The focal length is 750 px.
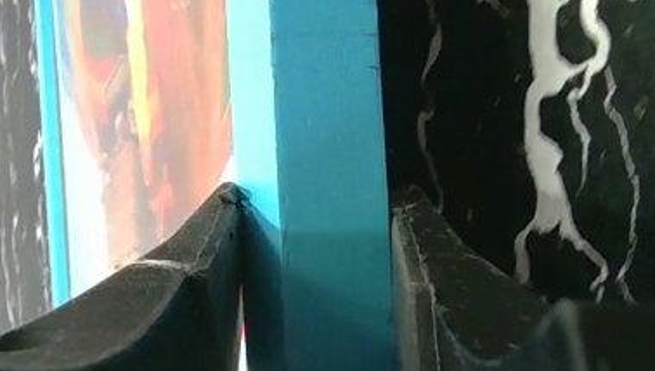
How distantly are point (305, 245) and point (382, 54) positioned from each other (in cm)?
8.8

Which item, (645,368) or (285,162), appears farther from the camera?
(285,162)

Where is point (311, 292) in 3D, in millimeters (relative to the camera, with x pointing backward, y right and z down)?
(-121, -2, 16)

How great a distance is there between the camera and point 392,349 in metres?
0.124

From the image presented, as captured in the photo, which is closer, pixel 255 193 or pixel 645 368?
pixel 645 368

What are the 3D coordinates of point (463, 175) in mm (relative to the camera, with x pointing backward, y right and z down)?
(-176, 32, -2)

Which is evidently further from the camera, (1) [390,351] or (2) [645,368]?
(1) [390,351]

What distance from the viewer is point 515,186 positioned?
6.41 inches

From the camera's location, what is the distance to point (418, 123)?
0.187m

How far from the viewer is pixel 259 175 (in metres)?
0.125

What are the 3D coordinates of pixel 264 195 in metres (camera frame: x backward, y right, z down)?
(-0.124, -0.010, 0.001)

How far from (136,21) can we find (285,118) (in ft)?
0.499

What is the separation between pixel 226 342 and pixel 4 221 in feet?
2.013

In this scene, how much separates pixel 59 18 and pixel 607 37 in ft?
1.032

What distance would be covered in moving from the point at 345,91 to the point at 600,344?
8.7 cm

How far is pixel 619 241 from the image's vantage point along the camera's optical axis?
5.61 inches

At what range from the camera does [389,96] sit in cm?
19.6

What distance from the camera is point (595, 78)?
0.464 feet

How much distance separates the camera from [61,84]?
38.5 cm

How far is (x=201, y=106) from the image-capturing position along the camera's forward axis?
0.194 metres

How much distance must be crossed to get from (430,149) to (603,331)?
151mm
